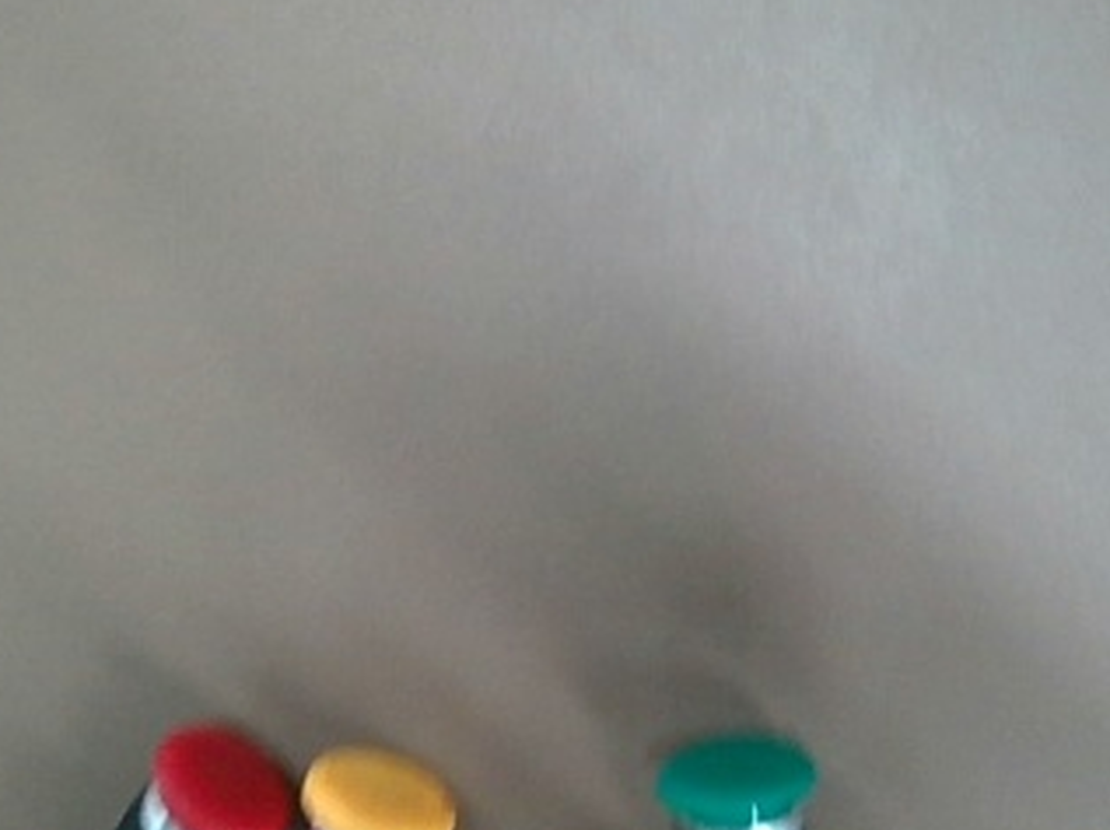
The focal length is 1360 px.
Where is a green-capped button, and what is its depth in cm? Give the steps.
Location: (740, 782)
Edge pixels: (660, 782), (814, 782)
Size in pixels = 814 - 660 = 154 px
Real size ≈ 3.6 cm
Distance = focal length × real size / size in pixels = 1360 × 3.6 / 154 = 31.8 cm
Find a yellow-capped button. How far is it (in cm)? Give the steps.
Location: (379, 803)
Edge pixels: (302, 803), (453, 803)
Size in pixels = 453 - 302 = 151 px
Real size ≈ 3.8 cm
Distance = focal length × real size / size in pixels = 1360 × 3.8 / 151 = 34.2 cm
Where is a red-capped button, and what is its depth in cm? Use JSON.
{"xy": [225, 786], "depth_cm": 33.0}
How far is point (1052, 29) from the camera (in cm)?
30.7
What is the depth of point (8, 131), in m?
0.35
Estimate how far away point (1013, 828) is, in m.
0.33
